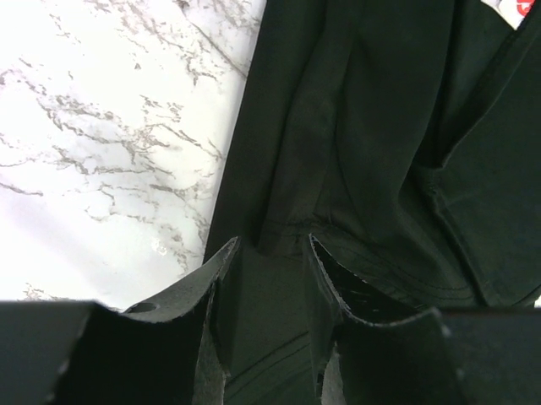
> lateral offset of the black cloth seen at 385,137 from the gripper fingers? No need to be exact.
0.06 meters to the right to line up with the black cloth seen at 385,137.
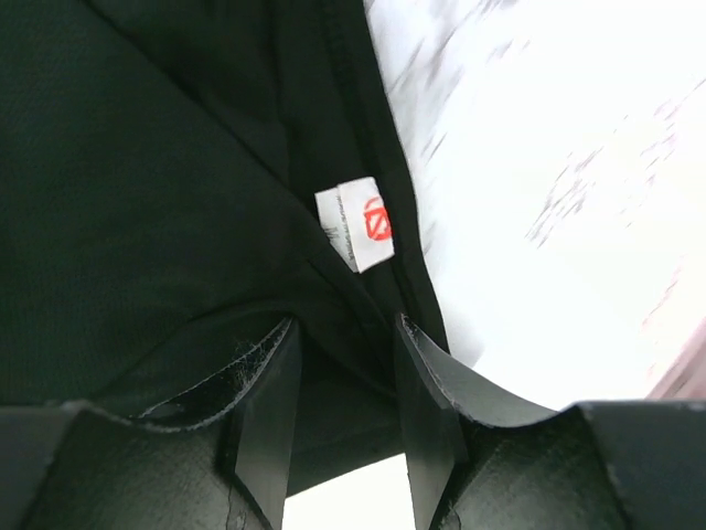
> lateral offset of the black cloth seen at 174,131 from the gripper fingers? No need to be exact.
0.05 meters to the left to line up with the black cloth seen at 174,131.
